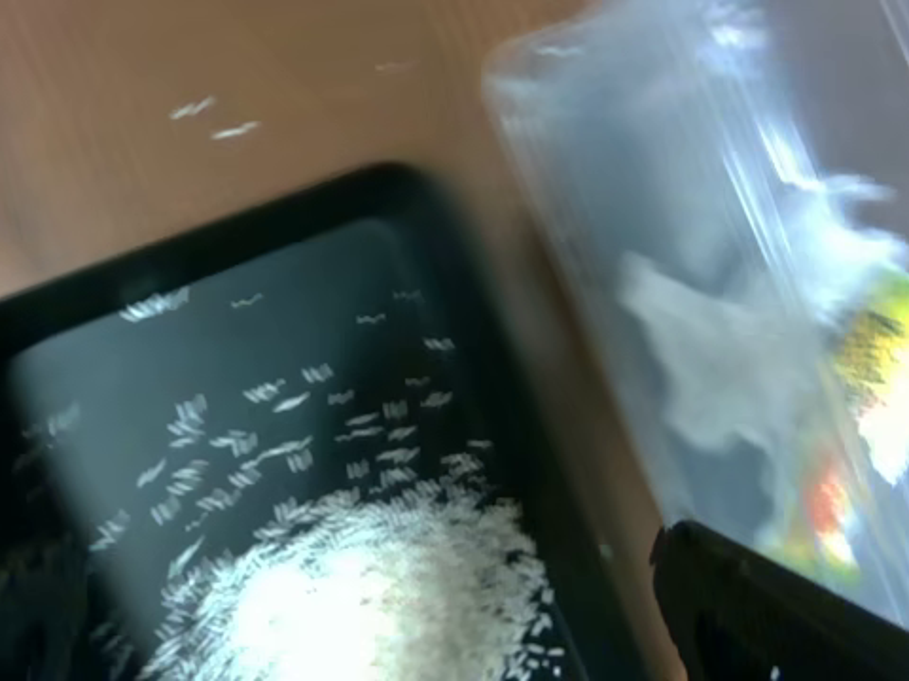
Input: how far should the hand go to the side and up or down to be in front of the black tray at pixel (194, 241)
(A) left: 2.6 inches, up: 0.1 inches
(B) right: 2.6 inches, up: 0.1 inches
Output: A
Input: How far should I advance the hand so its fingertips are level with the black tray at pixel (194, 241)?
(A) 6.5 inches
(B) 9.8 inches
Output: A
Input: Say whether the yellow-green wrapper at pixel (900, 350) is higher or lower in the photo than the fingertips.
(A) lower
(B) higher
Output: B
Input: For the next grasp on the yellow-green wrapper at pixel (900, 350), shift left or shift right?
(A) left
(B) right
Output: B
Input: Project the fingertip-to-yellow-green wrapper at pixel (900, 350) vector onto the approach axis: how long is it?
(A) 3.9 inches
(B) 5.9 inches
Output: B
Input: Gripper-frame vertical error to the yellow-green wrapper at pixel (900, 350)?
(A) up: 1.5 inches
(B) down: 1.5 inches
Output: B
